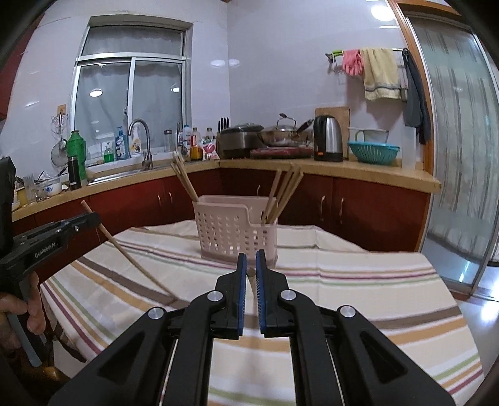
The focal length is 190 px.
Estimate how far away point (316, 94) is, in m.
1.119
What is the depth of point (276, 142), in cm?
105.1
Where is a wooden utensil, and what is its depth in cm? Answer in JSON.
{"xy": [264, 217], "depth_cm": 37.4}
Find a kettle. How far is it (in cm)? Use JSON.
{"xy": [328, 143], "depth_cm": 79.6}
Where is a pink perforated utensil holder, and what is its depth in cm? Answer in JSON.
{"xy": [227, 221], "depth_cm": 39.6}
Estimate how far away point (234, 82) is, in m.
1.623
